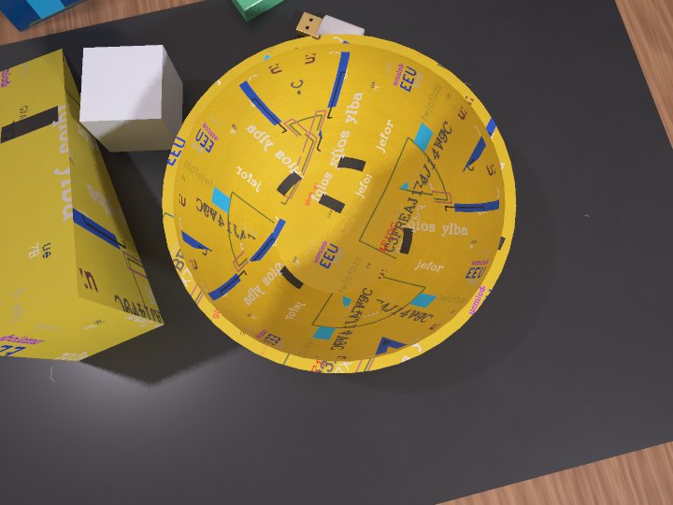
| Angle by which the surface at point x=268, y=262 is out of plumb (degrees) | 41 degrees |
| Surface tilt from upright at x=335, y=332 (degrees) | 33 degrees |
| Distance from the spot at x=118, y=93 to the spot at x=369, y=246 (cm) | 14.4 cm |
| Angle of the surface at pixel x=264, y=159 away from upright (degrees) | 37 degrees |
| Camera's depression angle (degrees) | 78 degrees |
